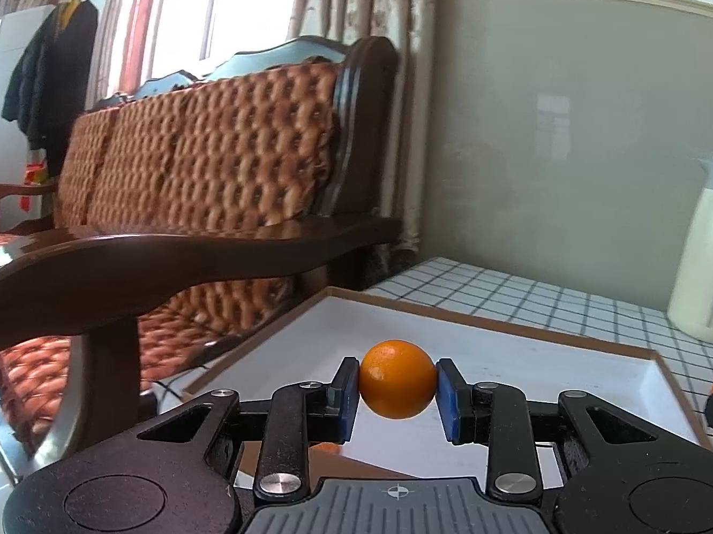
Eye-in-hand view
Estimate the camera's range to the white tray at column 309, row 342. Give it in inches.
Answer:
approximately 14.0 in
